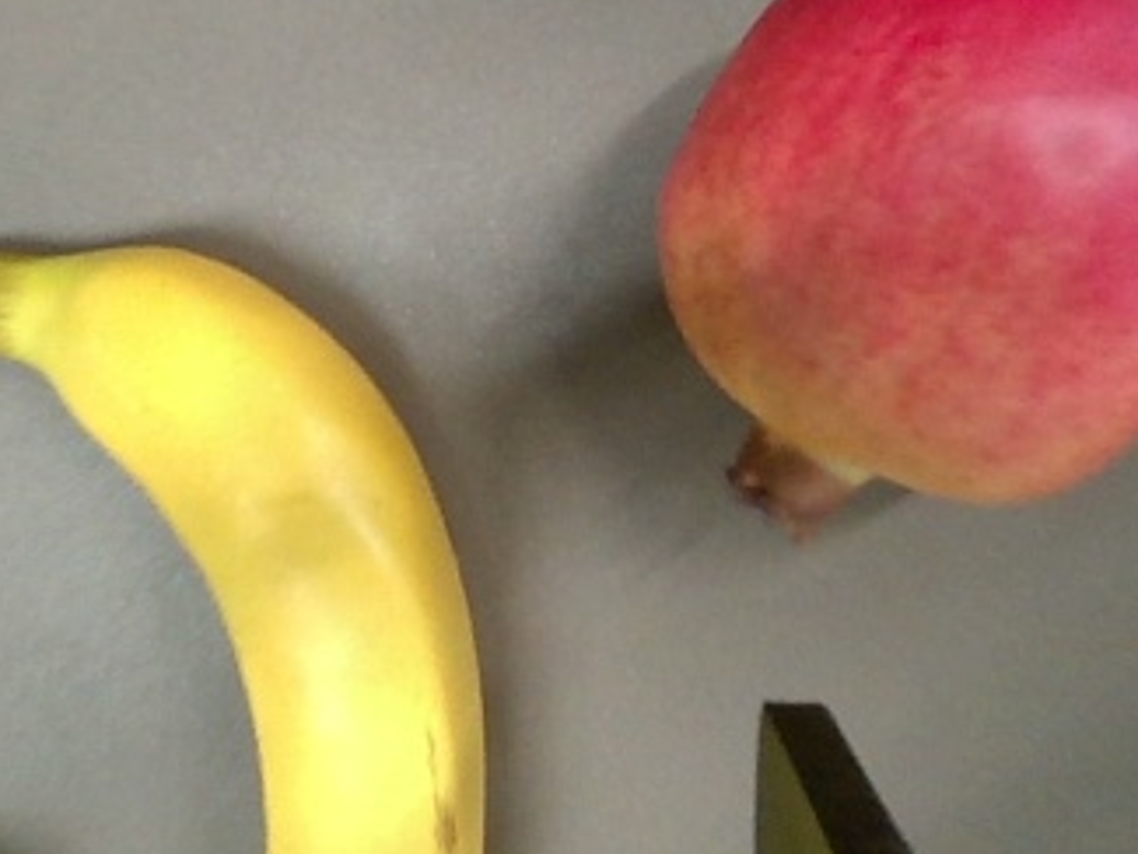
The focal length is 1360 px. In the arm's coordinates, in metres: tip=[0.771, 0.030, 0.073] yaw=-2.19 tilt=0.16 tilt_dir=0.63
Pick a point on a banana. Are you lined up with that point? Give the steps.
Banana: pixel (309, 635)
Going straight down, the gripper lands at: (412, 668)
Gap right in the image ≈ -0.016 m
Gap up in the image ≈ 0.005 m
Image right, in the arm's axes = (cos(yaw), sin(yaw)) = (cos(-2.19), sin(-2.19)) = (-0.580, -0.814)
Image up, in the arm's axes = (-sin(yaw), cos(yaw)) = (0.814, -0.580)
Move = gap right × image right + gap up × image up = -0.016 × (-0.580, -0.814) + 0.005 × (0.814, -0.580) = (0.013, 0.010) m
Target = tip + move = (0.771, 0.030) + (0.013, 0.010) = (0.784, 0.040) m
Length of the move = √(0.013² + 0.010²) = 0.016 m
Lined up (within 0.02 m)? 0.016 < 0.02, so yes
